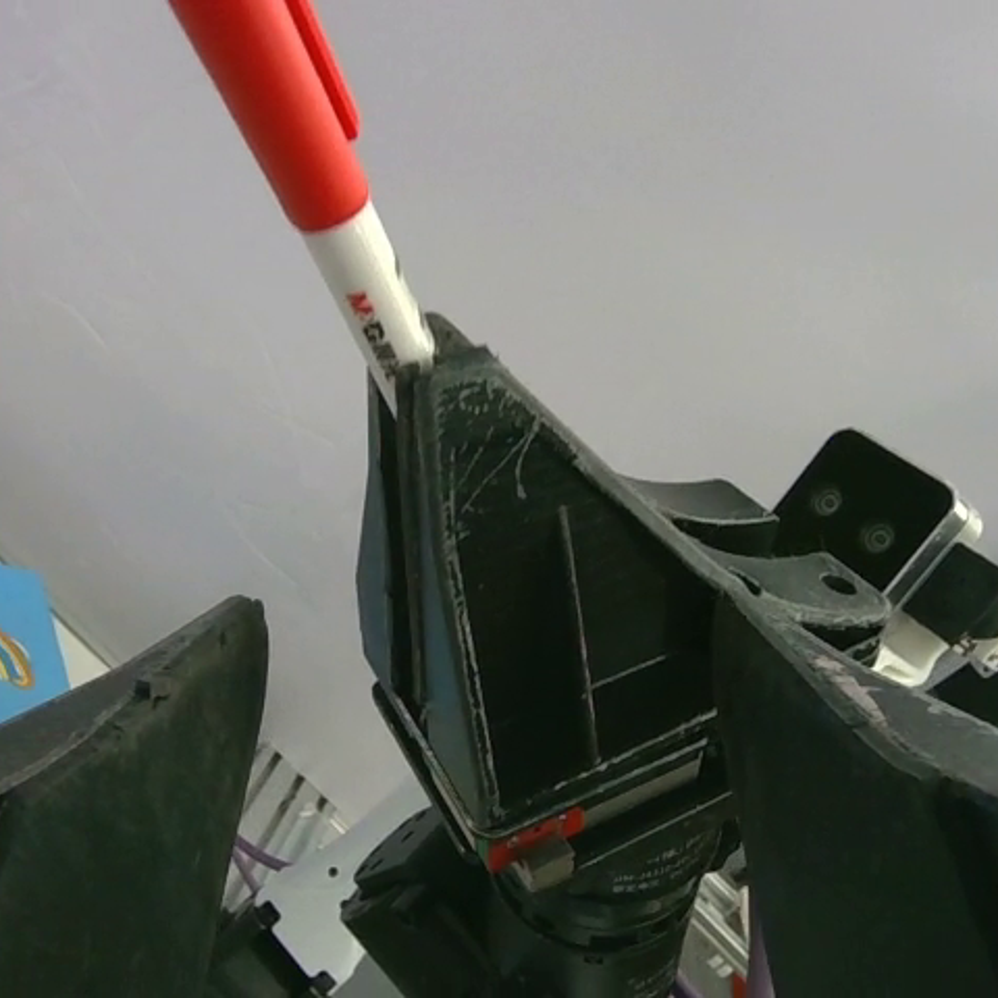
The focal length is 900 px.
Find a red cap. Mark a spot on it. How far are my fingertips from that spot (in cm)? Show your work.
Where the fingertips would meet: at (487, 615), depth ≈ 14.9 cm
Red cap: at (267, 57), depth ≈ 9.6 cm
Forward = object depth − fingertip depth = 9.6 − 14.9 = -5.3 cm
Right of the fingertips ≈ -2.3 cm
Down from the fingertips ≈ -6.6 cm
Total distance = √(forward² + right² + down²) = √((-5.3)² + (-2.3)² + (-6.6)²) = 8.8 cm
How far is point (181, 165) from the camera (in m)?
0.703
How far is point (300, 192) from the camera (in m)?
0.106
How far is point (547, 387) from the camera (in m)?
0.715
